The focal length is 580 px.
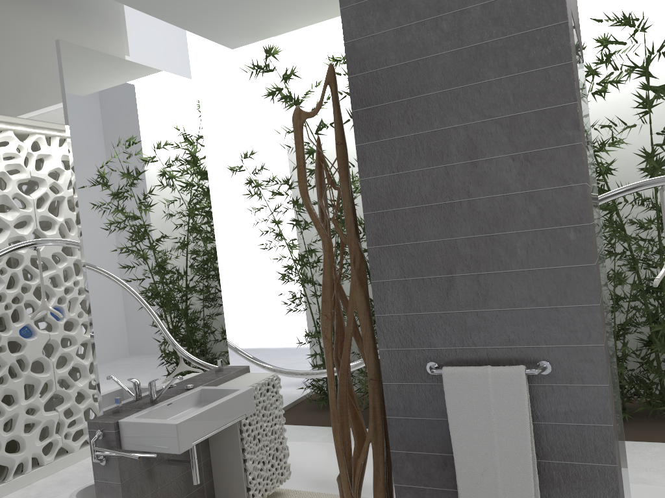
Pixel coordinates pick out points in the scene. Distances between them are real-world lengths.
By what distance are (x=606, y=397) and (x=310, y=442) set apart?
3.29 m

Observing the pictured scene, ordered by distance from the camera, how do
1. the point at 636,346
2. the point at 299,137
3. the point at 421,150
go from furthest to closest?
the point at 636,346 → the point at 299,137 → the point at 421,150

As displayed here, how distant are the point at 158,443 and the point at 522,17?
8.05 ft

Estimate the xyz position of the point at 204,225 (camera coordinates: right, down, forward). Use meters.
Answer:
(-0.87, -0.16, 3.90)

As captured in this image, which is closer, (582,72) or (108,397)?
(582,72)

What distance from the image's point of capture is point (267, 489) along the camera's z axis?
361 cm

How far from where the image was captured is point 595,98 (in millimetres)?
5556

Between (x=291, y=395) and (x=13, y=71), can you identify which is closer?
(x=13, y=71)

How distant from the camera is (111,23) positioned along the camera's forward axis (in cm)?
579

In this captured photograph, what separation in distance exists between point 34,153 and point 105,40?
134cm

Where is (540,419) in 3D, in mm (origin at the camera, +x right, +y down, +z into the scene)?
(719, 591, 1990)

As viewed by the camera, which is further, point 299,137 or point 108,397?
point 108,397

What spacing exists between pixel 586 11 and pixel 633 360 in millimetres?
3394

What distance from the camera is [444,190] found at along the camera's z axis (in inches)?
82.3

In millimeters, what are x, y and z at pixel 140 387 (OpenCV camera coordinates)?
(-1088, 786, 3264)

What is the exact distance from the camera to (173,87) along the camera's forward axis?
3.75 metres

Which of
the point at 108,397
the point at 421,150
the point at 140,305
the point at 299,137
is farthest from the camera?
the point at 140,305

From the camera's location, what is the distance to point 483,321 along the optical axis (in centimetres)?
206

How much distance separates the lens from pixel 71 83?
3046mm

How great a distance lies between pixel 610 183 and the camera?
18.2 ft

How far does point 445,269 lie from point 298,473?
2666 millimetres

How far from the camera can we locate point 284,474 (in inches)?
149

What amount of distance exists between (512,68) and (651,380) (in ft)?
13.3
